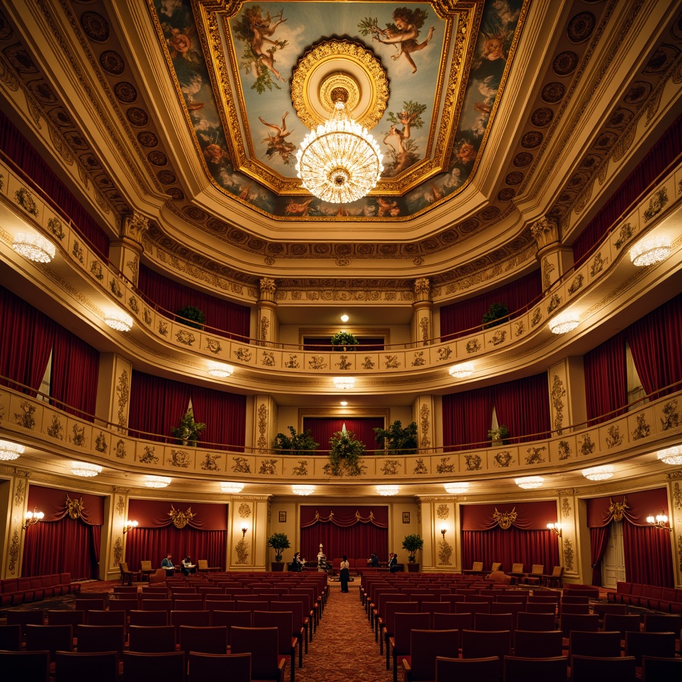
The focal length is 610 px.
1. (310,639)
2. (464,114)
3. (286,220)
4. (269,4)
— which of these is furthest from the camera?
(286,220)

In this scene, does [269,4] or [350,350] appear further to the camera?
[350,350]

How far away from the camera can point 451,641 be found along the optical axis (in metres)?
6.34

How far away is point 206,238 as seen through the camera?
24.0 m

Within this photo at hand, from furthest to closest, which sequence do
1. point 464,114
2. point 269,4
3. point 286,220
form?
point 286,220, point 464,114, point 269,4

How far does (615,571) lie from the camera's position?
17.7 meters

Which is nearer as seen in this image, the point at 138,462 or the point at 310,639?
the point at 310,639

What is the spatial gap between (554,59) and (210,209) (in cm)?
1239

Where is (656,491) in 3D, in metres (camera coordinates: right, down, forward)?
(8.01, 3.81, 15.57)

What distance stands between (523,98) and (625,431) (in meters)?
9.12

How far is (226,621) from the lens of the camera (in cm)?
746

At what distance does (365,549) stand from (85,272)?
15.9 metres

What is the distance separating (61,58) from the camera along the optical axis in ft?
47.1

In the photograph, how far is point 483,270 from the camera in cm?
2475

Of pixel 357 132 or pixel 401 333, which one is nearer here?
pixel 357 132

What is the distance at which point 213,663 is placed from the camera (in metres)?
5.10

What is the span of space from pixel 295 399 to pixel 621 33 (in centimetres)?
1748

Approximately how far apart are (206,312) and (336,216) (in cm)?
661

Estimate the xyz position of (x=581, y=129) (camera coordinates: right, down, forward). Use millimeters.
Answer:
(6575, -5775, 16750)

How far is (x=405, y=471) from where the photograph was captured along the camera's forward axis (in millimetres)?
23109

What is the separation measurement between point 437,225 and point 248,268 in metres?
7.90

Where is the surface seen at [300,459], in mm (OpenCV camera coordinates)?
(-1537, 4509, 23391)

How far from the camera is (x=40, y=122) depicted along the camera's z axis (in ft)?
50.0
